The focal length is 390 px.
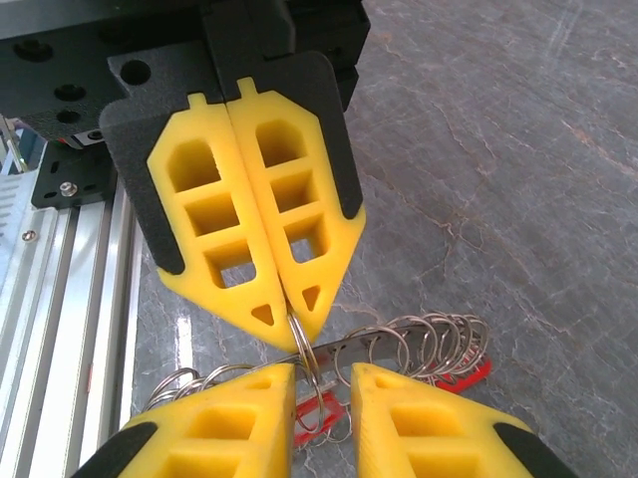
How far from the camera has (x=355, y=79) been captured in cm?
14.1

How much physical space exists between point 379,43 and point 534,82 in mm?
174

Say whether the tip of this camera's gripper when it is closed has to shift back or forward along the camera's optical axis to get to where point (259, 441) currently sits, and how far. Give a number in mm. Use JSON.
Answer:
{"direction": "back", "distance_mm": 34}

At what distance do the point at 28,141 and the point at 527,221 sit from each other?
1.567ft

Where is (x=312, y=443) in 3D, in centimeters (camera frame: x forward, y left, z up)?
(22.7, 0.6, -12.2)

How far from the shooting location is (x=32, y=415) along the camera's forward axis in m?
0.249

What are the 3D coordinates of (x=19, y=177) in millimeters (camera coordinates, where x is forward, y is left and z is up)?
(368, 290, 55)

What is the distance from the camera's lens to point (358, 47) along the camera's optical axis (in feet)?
0.417

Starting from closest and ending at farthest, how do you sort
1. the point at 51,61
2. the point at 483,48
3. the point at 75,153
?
the point at 51,61 < the point at 75,153 < the point at 483,48

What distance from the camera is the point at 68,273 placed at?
0.307 meters

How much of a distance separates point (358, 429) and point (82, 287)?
29.1 cm

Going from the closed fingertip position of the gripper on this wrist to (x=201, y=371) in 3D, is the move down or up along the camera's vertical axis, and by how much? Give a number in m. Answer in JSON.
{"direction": "down", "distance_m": 0.054}

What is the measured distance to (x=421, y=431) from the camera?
0.237 feet

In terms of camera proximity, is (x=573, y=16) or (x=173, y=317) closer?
(x=173, y=317)

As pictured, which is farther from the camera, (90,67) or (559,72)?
(559,72)

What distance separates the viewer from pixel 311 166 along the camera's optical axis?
9.6 centimetres

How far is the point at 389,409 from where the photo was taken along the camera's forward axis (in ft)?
0.226

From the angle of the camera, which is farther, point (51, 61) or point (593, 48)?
point (593, 48)

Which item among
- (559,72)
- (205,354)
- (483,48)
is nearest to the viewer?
(205,354)

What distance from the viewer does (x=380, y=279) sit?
283mm

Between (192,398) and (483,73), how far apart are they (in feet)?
1.423

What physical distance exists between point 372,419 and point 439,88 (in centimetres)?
39.4

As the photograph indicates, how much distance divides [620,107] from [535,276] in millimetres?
216

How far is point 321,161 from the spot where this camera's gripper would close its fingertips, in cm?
5.3

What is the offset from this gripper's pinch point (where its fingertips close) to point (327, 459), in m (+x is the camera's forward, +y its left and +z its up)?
(0.129, -0.002, -0.093)

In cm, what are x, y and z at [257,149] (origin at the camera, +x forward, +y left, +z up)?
(9.0, 1.5, 2.0)

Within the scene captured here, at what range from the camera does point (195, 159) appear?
92mm
